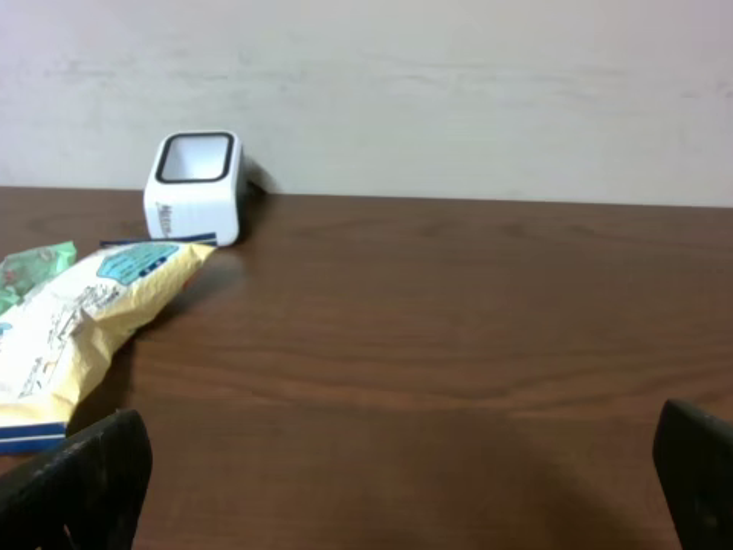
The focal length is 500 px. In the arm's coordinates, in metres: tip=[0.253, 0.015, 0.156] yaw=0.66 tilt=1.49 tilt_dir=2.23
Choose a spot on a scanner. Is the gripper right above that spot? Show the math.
Scanner: pixel (193, 187)
Spot straight below the gripper: below the image
Offset right in the image ≈ -0.192 m
Offset up in the image ≈ 0.379 m
Image right, in the arm's axes = (cos(yaw), sin(yaw)) = (cos(0.66), sin(0.66)) = (0.790, 0.613)
Image up, in the arm's axes = (-sin(yaw), cos(yaw)) = (-0.613, 0.790)
Move = offset right · image right + offset up · image up = -0.192 · (0.790, 0.613) + 0.379 · (-0.613, 0.790) = (-0.384, 0.182) m
Target = tip + move = (0.253, 0.015) + (-0.384, 0.182) = (-0.131, 0.197) m
Distance to move = √((-0.384)² + 0.182²) = 0.425 m
Lined up (within 0.02 m)? 0.425 ≥ 0.02, so no
